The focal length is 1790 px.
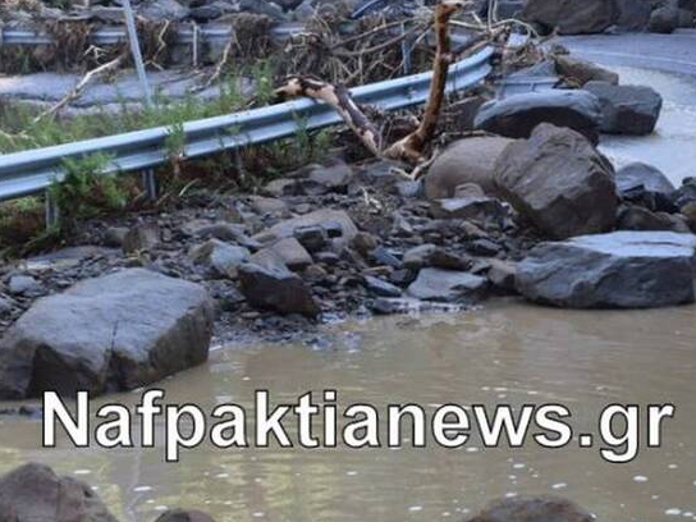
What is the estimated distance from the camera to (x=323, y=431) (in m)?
7.54

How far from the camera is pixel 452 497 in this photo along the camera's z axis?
6.46 meters

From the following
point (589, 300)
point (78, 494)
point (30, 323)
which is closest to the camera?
point (78, 494)

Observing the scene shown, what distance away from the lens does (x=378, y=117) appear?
1459 centimetres

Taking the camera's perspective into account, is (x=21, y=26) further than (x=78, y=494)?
Yes

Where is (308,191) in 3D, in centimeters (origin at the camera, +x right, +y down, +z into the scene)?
(-27, -49, 1248)

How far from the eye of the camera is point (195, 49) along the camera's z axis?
24.1m

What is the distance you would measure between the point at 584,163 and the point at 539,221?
488mm

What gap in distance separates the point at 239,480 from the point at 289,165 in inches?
266

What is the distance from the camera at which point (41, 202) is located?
1146cm

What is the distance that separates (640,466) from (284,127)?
702 centimetres

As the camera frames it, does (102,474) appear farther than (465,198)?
No

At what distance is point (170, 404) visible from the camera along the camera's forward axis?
7.97 metres

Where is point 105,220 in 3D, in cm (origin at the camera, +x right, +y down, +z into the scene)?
(-157, -26, 1165)

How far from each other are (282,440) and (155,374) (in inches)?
47.4

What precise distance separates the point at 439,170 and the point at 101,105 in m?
4.29

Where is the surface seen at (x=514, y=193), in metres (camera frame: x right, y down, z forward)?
(1.07, -0.43, 11.37)

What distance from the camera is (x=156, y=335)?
8408 millimetres

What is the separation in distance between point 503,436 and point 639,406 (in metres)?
0.73

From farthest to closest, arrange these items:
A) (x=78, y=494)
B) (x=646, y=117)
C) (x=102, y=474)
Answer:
(x=646, y=117) > (x=102, y=474) > (x=78, y=494)

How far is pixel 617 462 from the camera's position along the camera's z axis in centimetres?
688

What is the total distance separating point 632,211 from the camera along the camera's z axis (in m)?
11.2

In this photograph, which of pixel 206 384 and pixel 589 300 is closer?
pixel 206 384
